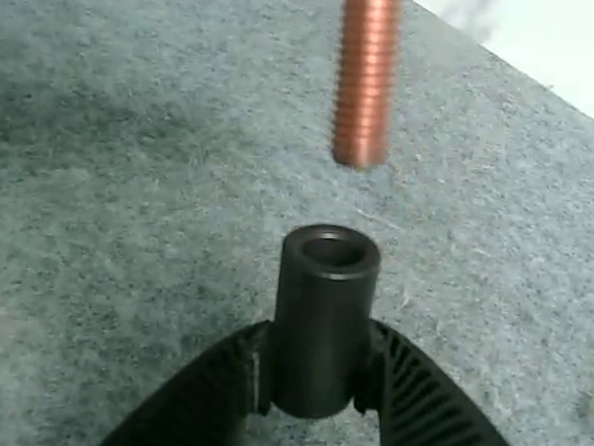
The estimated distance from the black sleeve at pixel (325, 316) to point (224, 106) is 0.222 metres.
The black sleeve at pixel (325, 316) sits 0.113 metres from the camera.
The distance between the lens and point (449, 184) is 0.316 metres.
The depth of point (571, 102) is 0.426 metres.
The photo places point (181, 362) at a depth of 0.206 metres.
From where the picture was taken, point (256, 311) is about 0.227 metres away.
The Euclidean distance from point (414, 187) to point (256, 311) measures 0.125 metres.
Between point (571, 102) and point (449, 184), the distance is 0.181 metres.
